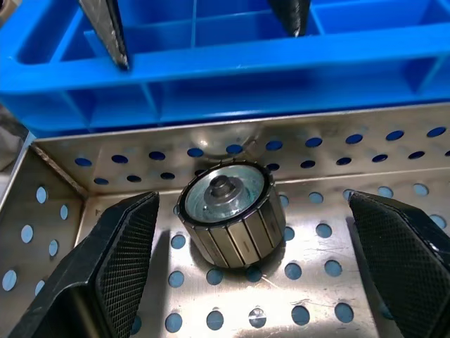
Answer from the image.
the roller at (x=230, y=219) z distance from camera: 3in
